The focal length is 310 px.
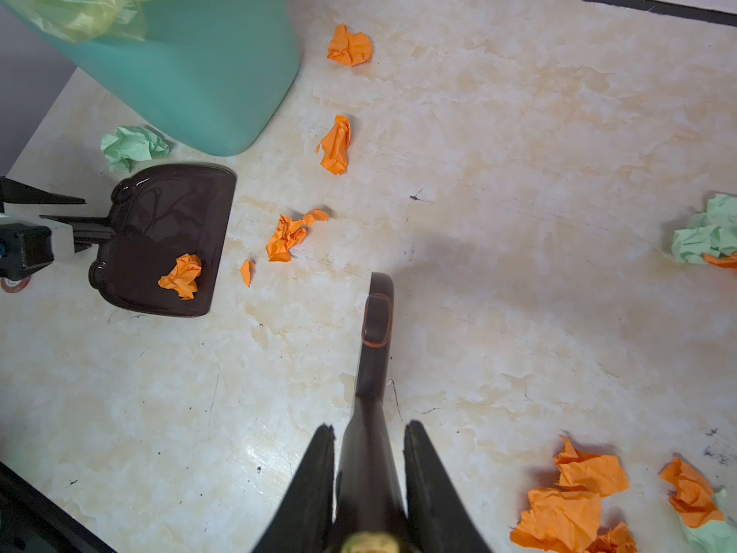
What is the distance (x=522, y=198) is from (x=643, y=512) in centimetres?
26.6

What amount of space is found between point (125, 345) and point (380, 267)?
0.29m

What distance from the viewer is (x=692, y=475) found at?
0.25 metres

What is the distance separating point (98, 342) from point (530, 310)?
0.46m

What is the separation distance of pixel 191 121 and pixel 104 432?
0.31 metres

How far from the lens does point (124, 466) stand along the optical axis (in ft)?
1.05

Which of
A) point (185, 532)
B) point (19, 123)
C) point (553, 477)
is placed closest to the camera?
point (553, 477)

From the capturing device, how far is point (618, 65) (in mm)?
333

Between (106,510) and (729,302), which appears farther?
(106,510)

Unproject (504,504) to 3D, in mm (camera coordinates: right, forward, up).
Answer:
(115, 269, -179)

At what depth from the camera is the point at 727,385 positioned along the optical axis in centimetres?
26.3

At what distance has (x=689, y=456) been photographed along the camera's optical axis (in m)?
0.26

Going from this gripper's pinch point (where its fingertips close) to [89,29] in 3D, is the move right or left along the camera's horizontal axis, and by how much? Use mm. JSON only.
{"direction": "left", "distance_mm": 172}

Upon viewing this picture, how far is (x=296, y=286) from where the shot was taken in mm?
332

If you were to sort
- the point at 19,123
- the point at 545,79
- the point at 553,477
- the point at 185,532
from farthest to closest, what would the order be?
1. the point at 19,123
2. the point at 545,79
3. the point at 185,532
4. the point at 553,477

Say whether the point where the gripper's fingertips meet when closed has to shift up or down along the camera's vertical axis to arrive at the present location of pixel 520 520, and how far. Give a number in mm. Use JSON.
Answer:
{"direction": "down", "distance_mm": 135}

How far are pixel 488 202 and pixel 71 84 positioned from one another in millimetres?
604

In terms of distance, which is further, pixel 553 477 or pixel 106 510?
pixel 106 510

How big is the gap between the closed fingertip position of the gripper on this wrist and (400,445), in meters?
0.22

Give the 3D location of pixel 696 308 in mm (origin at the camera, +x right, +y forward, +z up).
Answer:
(292, 277, -27)

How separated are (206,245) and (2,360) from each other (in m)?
0.27

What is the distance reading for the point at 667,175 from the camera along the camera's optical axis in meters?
0.30

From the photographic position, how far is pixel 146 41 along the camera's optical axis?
22.0 cm

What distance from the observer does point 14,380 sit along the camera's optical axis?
35.6 centimetres

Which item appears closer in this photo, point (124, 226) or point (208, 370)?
point (208, 370)

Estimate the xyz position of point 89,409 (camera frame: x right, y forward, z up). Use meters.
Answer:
(-0.296, 0.336, -0.132)

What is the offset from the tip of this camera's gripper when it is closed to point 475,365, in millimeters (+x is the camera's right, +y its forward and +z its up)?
(100, 196, -30)
